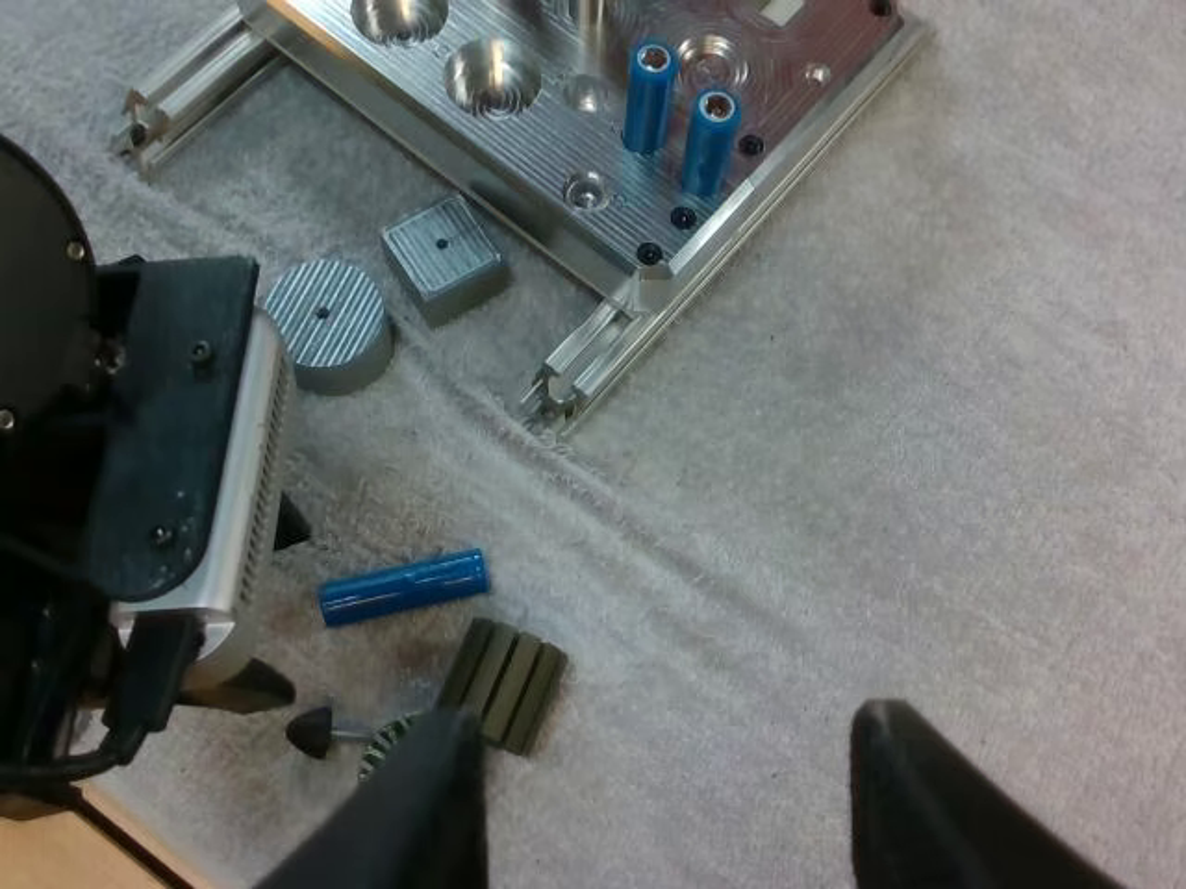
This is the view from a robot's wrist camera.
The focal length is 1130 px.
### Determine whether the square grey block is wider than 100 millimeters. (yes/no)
No

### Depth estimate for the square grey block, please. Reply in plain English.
The camera is separated from the square grey block by 479 millimeters.

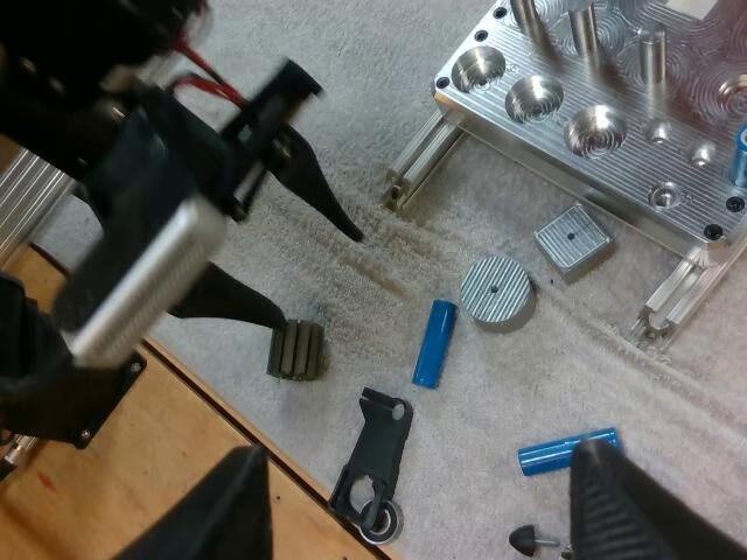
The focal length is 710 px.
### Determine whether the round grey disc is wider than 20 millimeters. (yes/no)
Yes

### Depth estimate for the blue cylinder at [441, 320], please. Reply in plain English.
The camera is separated from the blue cylinder at [441, 320] by 523 millimeters.

